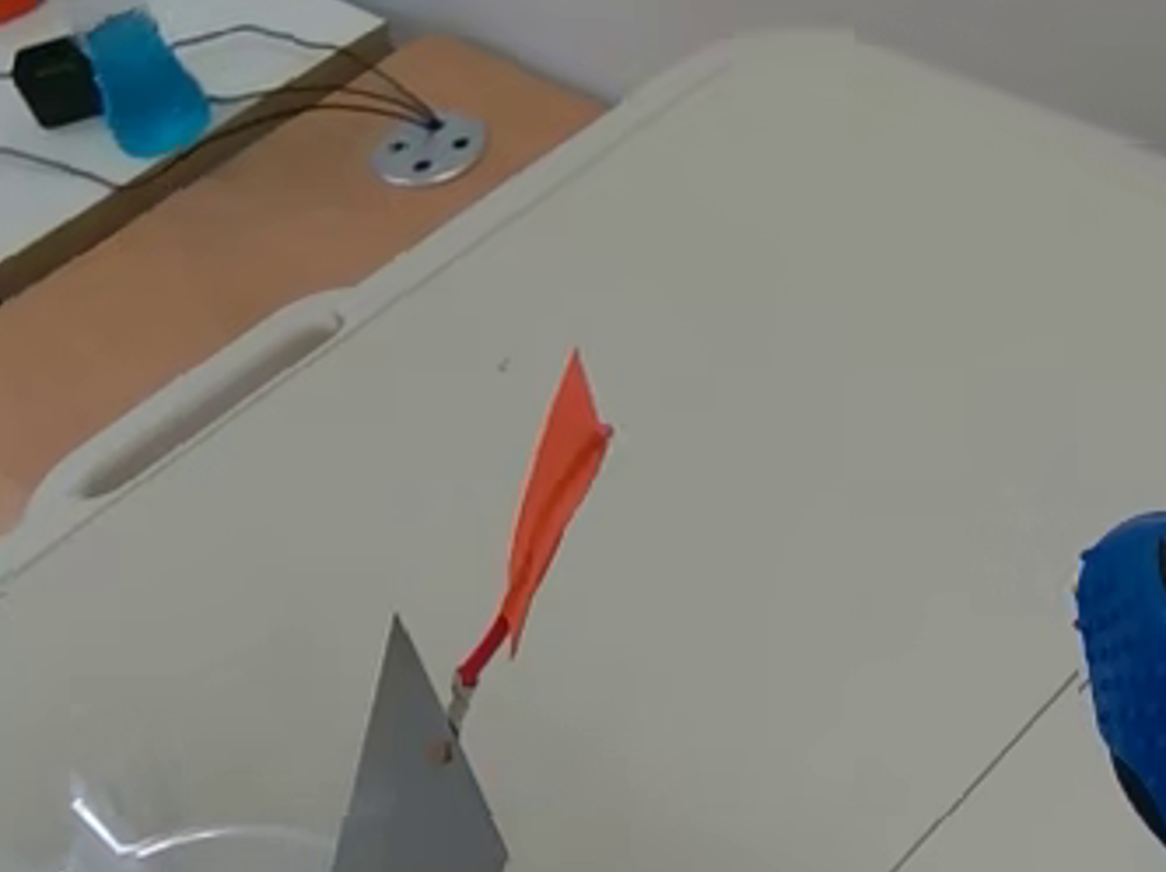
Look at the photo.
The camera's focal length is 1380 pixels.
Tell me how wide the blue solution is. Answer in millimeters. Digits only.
61
